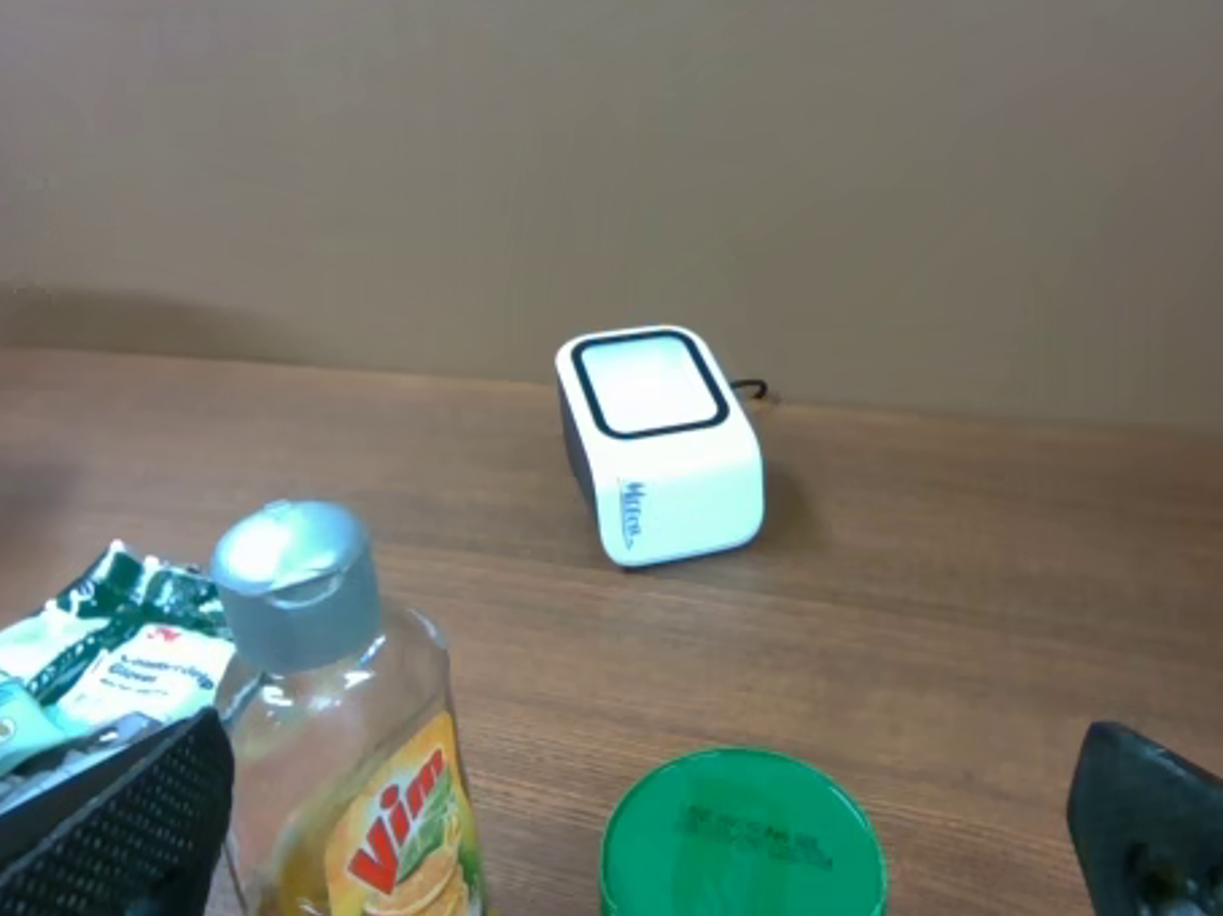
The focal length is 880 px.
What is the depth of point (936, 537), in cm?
47.1
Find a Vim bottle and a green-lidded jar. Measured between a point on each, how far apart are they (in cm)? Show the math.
Vim bottle: pixel (351, 744), depth ≈ 18.7 cm
Green-lidded jar: pixel (728, 836), depth ≈ 20.5 cm
Gap in the image plane ≈ 8.7 cm
Depth gap = 20.5 − 18.7 = 1.8 cm
Total distance = √(gap in the image plane² + depth gap²) = √(8.7² + 1.8²) = 8.9 cm
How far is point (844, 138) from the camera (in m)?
0.550
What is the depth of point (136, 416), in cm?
65.3
